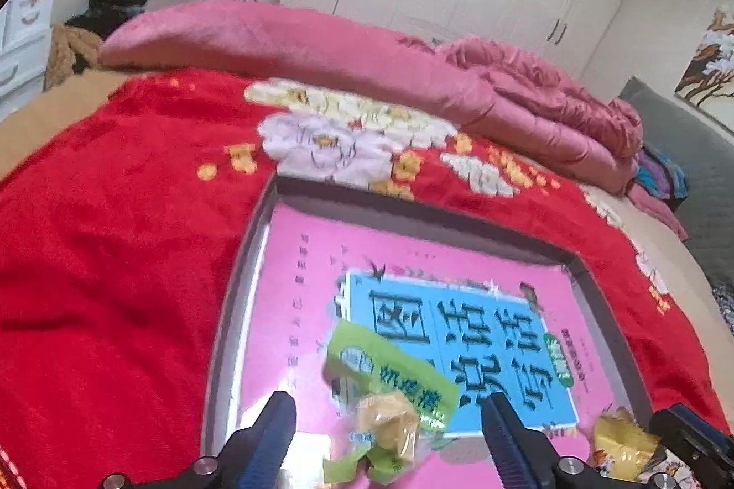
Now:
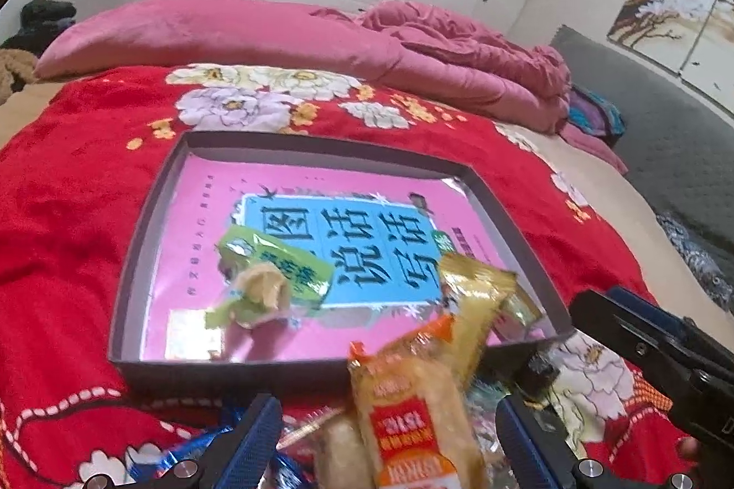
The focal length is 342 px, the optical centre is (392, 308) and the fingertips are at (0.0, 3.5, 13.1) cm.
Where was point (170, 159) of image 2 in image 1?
[259, 209]
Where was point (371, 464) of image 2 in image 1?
out of view
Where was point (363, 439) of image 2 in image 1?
out of view
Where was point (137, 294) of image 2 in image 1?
[222, 401]
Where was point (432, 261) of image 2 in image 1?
[546, 374]
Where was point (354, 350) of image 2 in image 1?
out of view
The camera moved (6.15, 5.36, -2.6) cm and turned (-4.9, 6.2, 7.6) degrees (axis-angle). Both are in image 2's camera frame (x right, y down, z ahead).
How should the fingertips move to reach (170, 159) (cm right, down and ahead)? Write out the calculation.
Match in image 1: (259, 209)
Lens distortion: too large to triangulate
Depth by eye ≈ 21.2 cm
Right of the camera ≈ -17.7 cm
Down from the camera ≈ -11.9 cm
From the fingertips = (right, down, depth) − fingertips = (-17.7, -11.9, 21.2) − (0.0, 3.5, 13.1) = (-17.7, -15.4, 8.1) cm
Would closing now pinch that exact spot? no
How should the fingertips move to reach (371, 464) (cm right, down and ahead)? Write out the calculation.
Match in image 1: out of view, so can't triangulate
Depth by eye ≈ 13.7 cm
Right of the camera ≈ -0.9 cm
Down from the camera ≈ 6.7 cm
From the fingertips = (right, down, depth) − fingertips = (-0.9, 6.7, 13.7) − (0.0, 3.5, 13.1) = (-0.9, 3.2, 0.6) cm
Would closing now pinch that exact spot? no
